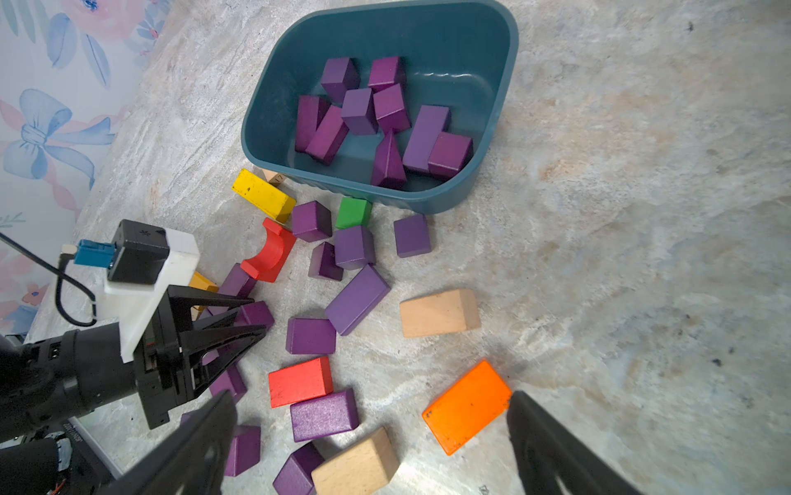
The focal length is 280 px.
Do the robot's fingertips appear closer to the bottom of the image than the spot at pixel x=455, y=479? No.
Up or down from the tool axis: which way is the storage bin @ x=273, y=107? For pointing at the storage bin @ x=273, y=107, the required vertical shift in the gripper's own frame is up.
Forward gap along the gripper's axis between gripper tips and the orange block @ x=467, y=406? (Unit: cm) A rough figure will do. 7 centimeters more.
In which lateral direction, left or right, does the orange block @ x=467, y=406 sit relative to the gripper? For the orange block @ x=467, y=406, it's right.
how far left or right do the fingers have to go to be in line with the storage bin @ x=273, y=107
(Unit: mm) Should be 115 millimeters left.
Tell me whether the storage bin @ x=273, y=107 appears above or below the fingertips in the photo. The storage bin @ x=273, y=107 appears above the fingertips in the photo.
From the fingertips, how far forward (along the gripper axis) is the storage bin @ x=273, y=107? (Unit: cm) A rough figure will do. Close to 27 centimeters.
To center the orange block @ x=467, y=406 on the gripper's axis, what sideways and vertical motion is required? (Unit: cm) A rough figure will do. The gripper should go 6 centimeters right and 9 centimeters down.
